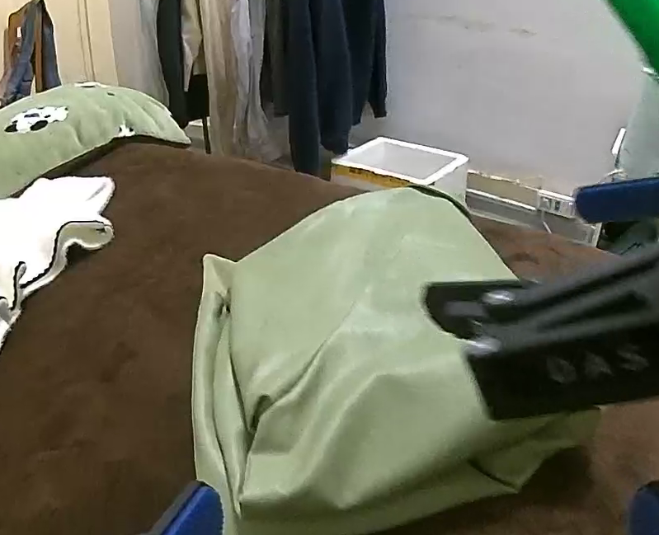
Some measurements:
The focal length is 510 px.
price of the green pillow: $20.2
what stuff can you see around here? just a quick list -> green shiny material, green pillow, white cloth, hanging clothes, white box, wall socket
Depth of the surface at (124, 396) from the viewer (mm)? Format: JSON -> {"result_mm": 434}
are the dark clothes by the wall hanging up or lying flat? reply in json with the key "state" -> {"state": "hanging up"}
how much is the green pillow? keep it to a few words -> it's $20.2
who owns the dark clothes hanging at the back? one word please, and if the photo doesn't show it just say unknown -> unknown
